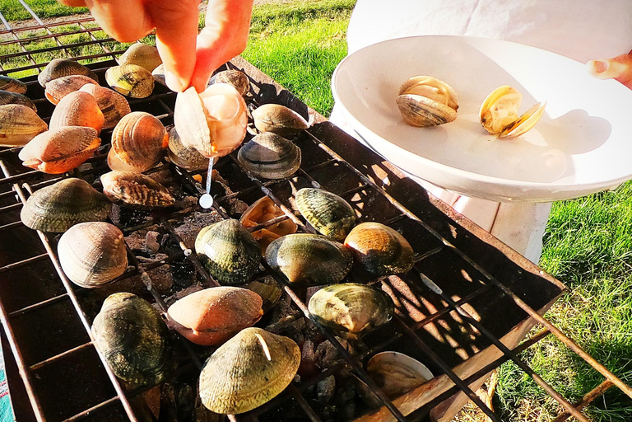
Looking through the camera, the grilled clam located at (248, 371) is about 304 millimeters away.
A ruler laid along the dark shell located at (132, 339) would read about 43 millimeters.
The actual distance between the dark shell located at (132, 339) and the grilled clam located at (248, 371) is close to 54 millimeters.
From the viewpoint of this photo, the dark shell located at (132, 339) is 315 millimeters away.
